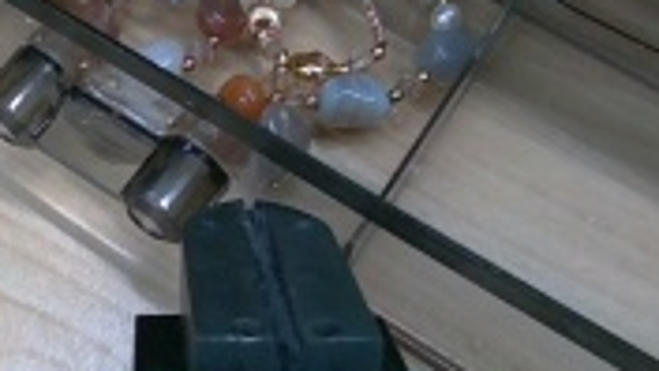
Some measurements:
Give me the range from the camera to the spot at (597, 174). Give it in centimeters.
Its depth is about 13.6 cm.
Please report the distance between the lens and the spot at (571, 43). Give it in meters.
0.147 m from the camera.
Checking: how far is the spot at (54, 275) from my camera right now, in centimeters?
Maybe 11.2 cm.
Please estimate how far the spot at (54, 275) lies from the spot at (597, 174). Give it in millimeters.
About 85 mm apart.
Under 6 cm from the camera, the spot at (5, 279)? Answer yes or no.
No
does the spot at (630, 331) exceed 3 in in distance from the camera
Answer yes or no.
Yes
